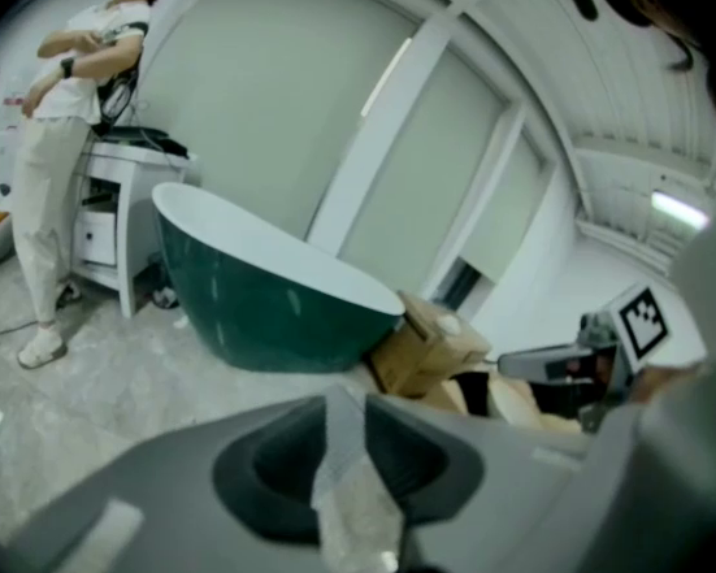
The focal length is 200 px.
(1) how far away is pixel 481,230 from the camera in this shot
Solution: approximately 1.63 meters
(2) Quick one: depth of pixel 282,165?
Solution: approximately 1.11 meters
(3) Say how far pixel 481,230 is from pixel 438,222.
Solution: approximately 0.49 meters
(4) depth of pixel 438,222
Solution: approximately 1.51 meters
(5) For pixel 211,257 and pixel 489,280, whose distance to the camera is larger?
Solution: pixel 489,280
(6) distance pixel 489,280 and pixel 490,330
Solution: approximately 0.69 meters
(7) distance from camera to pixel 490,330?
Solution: approximately 2.18 meters
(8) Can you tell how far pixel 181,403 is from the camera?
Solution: approximately 0.49 meters
